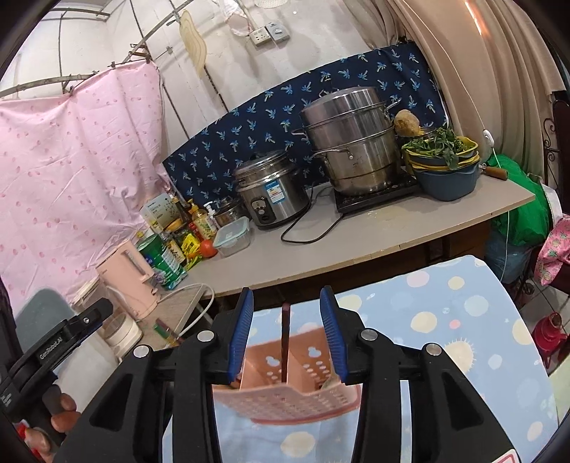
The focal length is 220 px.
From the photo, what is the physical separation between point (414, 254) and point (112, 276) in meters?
0.953

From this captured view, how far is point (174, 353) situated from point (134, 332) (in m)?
0.637

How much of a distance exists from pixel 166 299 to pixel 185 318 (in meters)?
0.185

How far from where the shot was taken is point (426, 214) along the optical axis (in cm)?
50.4

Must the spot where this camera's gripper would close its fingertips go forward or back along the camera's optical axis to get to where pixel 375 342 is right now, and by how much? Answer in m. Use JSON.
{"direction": "back", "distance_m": 0.060}

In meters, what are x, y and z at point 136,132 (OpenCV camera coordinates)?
(-0.772, -0.548, 0.840)

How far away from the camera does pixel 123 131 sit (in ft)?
2.490

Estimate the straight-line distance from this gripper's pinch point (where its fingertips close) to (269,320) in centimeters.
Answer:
39.5

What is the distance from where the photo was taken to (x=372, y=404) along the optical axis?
1.75 inches

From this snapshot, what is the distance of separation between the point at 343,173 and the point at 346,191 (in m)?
0.073

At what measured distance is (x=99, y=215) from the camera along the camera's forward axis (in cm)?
65.7

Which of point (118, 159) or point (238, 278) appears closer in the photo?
point (238, 278)

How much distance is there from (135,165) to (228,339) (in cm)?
114.8

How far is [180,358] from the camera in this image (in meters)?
0.061

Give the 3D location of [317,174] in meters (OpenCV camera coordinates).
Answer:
(0.148, -0.311, 1.023)

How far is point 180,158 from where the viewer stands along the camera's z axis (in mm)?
1050

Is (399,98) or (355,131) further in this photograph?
(399,98)

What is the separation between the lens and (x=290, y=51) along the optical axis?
79.2cm

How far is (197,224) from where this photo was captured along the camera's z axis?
99.4 cm

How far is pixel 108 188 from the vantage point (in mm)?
746

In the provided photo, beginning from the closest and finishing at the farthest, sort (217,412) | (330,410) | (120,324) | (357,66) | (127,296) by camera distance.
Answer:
(330,410) < (217,412) < (120,324) < (127,296) < (357,66)

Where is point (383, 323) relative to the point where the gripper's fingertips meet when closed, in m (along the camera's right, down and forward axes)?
(0.170, 0.113, 0.216)

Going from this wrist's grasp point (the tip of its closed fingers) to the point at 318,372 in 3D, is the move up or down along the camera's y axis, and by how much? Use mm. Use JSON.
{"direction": "down", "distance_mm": 155}

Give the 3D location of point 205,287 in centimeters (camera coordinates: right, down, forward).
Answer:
(-25.4, 15.1, 65.0)

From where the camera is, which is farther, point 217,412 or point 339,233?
point 339,233

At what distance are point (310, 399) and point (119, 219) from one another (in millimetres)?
999

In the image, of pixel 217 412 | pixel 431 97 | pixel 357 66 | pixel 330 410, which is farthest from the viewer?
pixel 357 66
